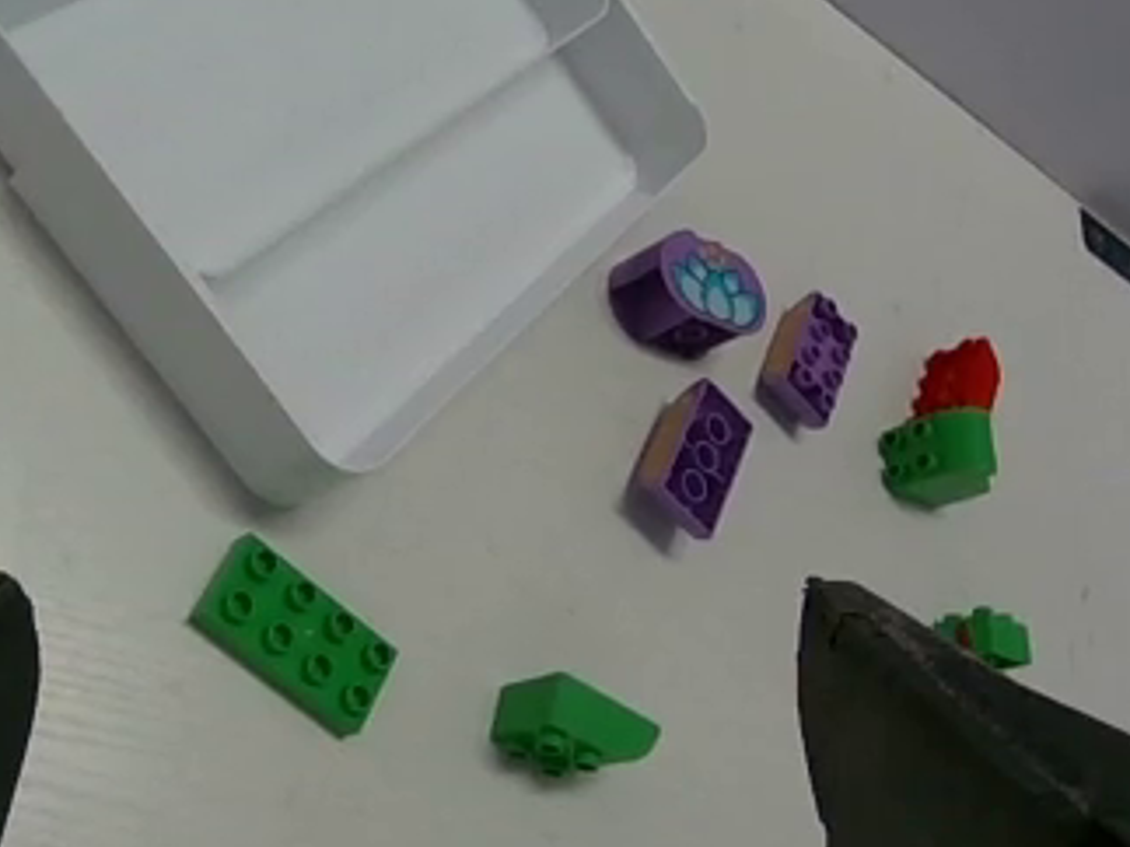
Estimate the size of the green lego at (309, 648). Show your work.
True size ~ 6.3 cm
Edges: (218, 575), (376, 702)
Size in the image = sqrt((376 - 218)**2 + (702 - 575)**2) = 203 px
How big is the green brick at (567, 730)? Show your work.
True size ~ 4.6 cm
Edges: (500, 693), (623, 761)
Size in the image = sqrt((623 - 500)**2 + (761 - 693)**2) = 141 px
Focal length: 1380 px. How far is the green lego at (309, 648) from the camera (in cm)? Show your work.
Depth = focal length * true size / size in the image = 1380 * 6.3 / 203 = 42.8 cm
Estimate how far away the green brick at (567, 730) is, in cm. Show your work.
Depth = focal length * true size / size in the image = 1380 * 4.6 / 141 = 45.0 cm
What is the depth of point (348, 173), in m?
0.494
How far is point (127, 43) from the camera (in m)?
0.450
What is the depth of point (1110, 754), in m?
0.094
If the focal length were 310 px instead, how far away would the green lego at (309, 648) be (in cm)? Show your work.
Depth = focal length * true size / size in the image = 310 * 6.3 / 203 = 9.6 cm
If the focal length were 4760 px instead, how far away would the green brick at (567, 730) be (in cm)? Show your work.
Depth = focal length * true size / size in the image = 4760 * 4.6 / 141 = 155.3 cm
